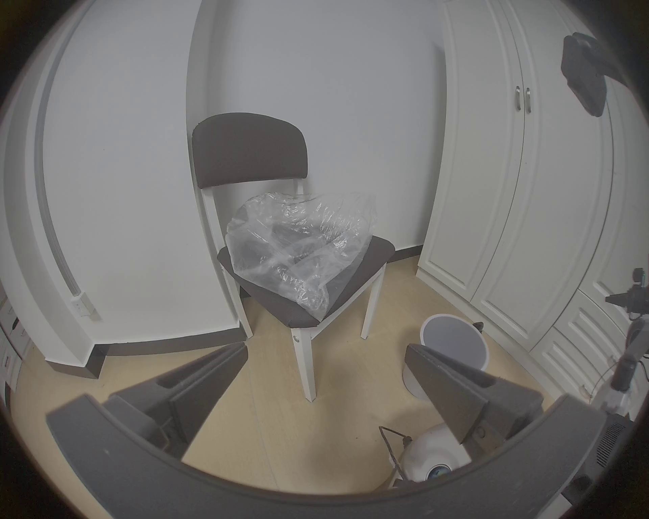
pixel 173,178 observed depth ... 33.3 cm.
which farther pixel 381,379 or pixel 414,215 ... Pixel 414,215.
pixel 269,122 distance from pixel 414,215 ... 103.3 cm.
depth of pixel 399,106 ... 68.2 cm.
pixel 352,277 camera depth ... 34.8 cm.
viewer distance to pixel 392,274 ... 111.3 cm.
